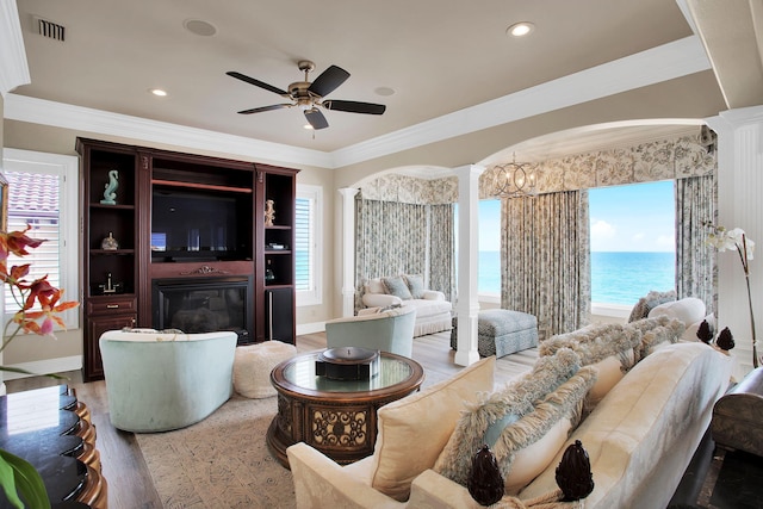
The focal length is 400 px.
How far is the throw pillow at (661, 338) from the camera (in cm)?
215.8
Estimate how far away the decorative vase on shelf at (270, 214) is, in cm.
582.0
